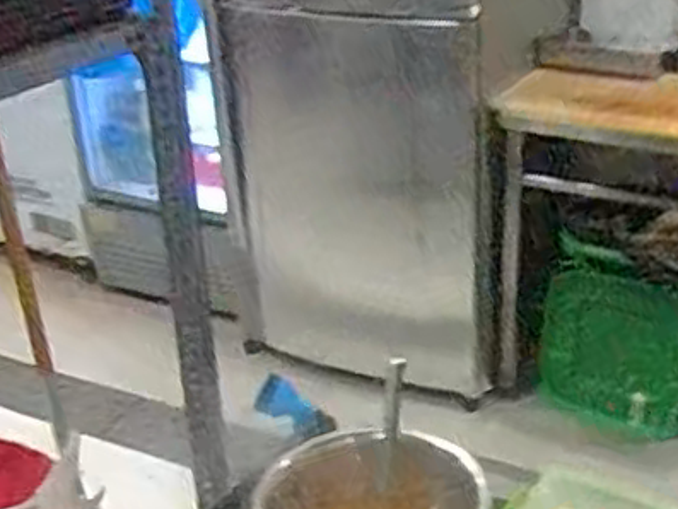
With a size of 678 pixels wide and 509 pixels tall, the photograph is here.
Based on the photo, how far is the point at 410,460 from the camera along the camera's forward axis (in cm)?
123.1

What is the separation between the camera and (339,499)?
1236 millimetres

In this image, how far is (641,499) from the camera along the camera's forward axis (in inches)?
46.37

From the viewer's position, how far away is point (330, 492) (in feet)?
4.058

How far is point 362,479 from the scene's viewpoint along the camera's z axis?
1.238 meters

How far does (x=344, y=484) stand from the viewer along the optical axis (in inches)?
48.74

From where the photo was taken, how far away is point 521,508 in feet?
3.840

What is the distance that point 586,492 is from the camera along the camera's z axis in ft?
3.841

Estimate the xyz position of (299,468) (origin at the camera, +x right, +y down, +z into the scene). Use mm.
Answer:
(-45, 247, 1247)

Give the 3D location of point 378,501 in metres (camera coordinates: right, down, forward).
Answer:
(0.045, 0.282, 1.230)

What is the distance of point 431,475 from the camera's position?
122.6 cm
